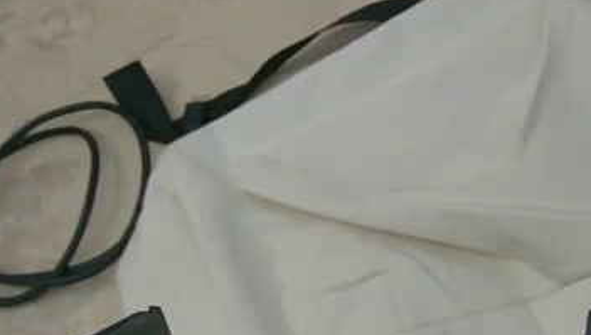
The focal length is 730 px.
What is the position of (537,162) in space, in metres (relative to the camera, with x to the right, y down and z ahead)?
(0.116, -0.002, 0.337)

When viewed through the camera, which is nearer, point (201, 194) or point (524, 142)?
point (524, 142)

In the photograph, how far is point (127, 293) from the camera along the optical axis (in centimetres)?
40.4

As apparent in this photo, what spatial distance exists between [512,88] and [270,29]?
7.16 inches

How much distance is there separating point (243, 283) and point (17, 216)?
181 millimetres

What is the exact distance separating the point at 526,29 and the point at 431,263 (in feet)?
0.452

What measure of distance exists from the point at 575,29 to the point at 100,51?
0.323 metres

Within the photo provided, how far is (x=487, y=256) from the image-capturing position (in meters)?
0.350

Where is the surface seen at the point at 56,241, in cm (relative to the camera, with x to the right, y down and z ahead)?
(-14.2, 4.4, 46.3)

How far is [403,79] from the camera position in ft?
1.332

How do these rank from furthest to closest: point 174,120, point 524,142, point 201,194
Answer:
point 174,120
point 201,194
point 524,142

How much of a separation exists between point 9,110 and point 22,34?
0.222 ft

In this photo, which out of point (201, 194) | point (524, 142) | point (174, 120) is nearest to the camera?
point (524, 142)

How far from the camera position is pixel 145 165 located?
461 millimetres

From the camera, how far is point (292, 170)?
39.3cm

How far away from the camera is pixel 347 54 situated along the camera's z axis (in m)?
0.423

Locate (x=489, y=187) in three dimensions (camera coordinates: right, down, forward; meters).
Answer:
(0.093, 0.010, 0.342)

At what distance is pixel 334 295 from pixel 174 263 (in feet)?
0.302

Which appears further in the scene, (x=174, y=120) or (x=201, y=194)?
(x=174, y=120)

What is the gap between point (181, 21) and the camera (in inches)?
20.30

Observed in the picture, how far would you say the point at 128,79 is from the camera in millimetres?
481

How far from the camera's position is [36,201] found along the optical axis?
48.2 cm
